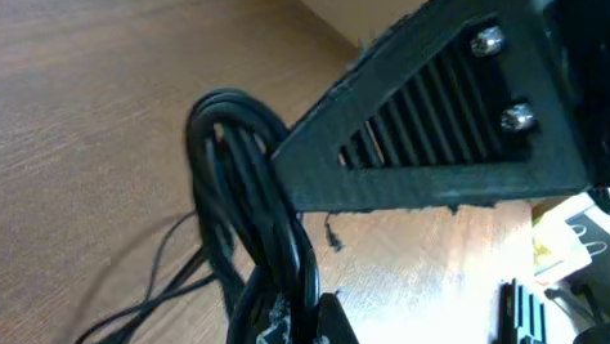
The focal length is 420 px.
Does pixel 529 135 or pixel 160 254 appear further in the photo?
pixel 160 254

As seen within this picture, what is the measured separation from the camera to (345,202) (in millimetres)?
98

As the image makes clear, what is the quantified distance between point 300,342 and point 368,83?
0.057m

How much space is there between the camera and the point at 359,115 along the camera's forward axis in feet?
0.315

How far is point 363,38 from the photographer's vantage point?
895mm

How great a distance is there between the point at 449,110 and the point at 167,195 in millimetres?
349

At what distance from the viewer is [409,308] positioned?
47.3 centimetres

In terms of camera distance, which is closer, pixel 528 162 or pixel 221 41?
pixel 528 162

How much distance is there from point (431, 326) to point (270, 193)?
1.436 feet

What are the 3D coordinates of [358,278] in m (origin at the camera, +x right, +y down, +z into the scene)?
(0.059, 0.118, 0.461)

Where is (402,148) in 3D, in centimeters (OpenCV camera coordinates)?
(2.3, -0.5, 9.8)

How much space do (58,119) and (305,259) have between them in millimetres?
381

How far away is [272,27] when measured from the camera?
2.469ft

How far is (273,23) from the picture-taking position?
2.505ft

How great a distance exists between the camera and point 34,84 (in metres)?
0.405

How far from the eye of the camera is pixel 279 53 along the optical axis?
701 mm

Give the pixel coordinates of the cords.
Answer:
(242, 195)

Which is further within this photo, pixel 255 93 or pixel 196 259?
pixel 255 93
